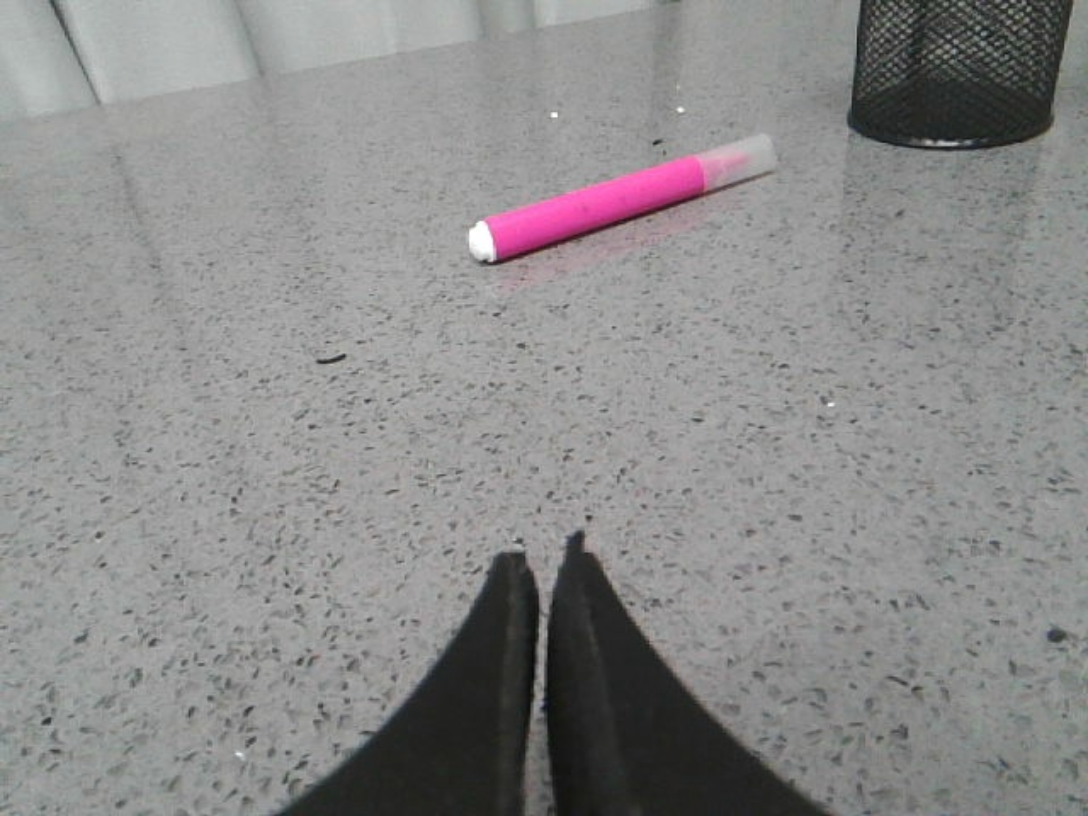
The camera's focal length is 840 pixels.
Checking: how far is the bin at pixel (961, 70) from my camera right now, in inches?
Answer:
13.1in
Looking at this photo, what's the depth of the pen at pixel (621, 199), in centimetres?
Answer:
31.8cm
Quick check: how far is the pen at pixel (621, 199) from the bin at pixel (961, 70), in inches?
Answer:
5.7in
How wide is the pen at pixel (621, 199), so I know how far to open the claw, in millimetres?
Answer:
16mm
